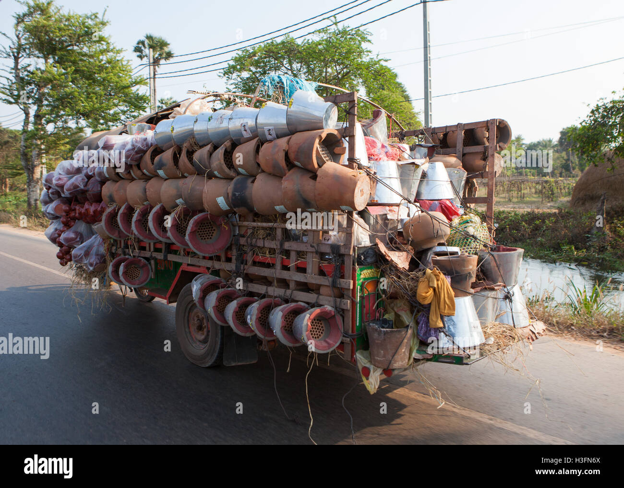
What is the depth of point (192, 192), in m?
4.344
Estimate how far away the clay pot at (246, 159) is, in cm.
383.8
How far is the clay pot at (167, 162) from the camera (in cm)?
463.7
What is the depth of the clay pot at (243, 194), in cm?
394.3
